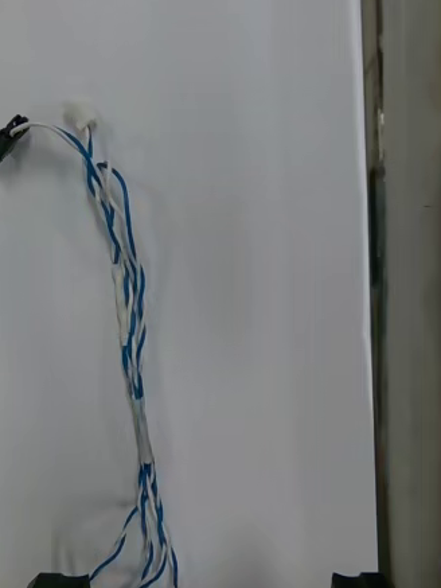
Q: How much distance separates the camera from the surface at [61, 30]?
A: Around 14.2 centimeters.
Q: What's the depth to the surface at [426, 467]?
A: Around 14.5 centimeters.
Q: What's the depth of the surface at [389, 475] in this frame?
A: Around 15.9 centimeters.
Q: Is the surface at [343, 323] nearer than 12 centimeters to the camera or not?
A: No.
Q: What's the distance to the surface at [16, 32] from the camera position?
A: Around 14.1 centimeters.
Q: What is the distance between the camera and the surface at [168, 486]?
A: Around 15.7 centimeters.
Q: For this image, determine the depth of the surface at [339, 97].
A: Around 15.0 centimeters.
